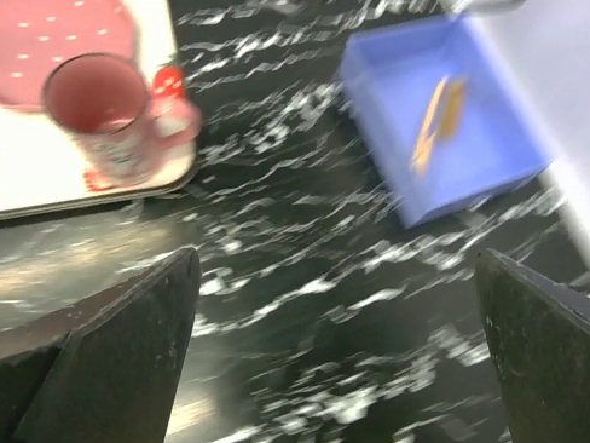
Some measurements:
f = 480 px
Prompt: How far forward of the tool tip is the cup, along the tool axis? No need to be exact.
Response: Approximately 0.29 m

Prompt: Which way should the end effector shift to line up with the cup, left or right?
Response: Left

